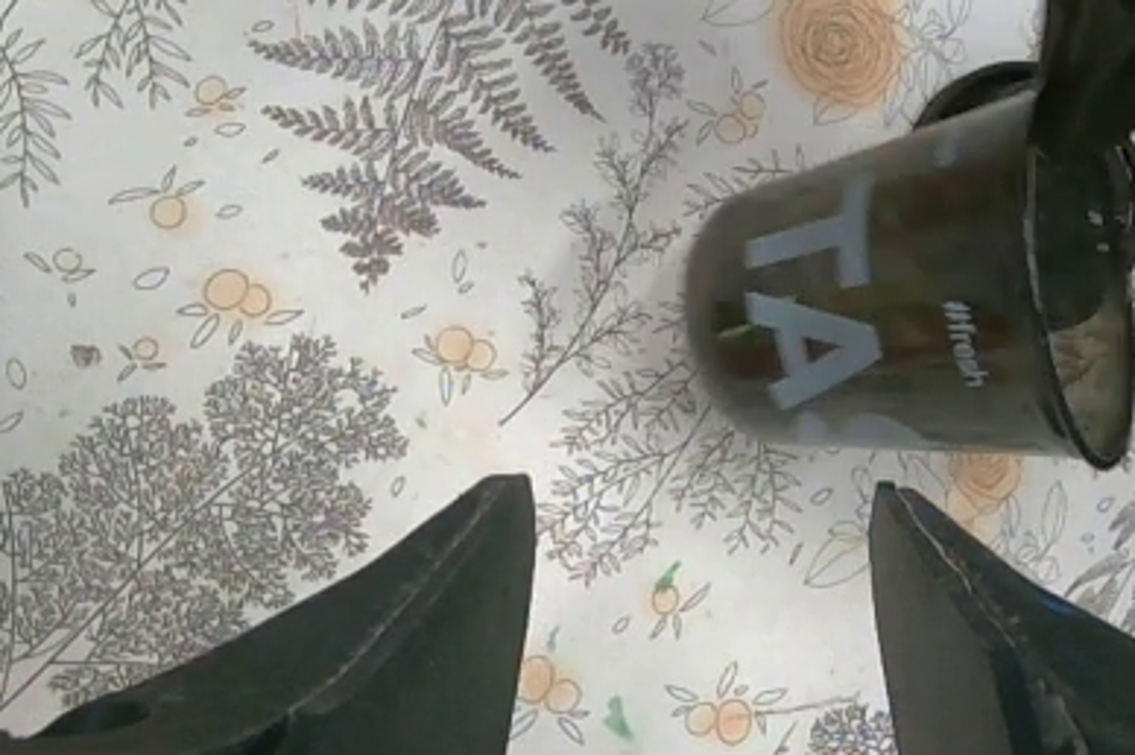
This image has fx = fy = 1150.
Q: I'm curious how wide the dark printed cup located at (925, 288) is. Tell me briefly.
A: Measured across, the dark printed cup located at (925, 288) comes to 7.1 cm.
